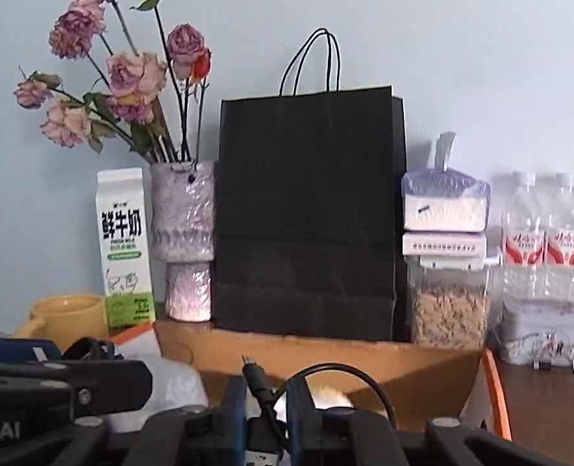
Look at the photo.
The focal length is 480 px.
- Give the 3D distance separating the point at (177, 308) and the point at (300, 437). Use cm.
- approx. 65.8 centimeters
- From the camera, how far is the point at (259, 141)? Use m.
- approx. 0.650 meters
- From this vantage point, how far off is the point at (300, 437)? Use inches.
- approx. 3.6 inches
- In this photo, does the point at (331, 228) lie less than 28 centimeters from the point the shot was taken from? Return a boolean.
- false
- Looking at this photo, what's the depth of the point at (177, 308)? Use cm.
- approx. 72.4 centimeters
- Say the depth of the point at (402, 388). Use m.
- approx. 0.401 meters
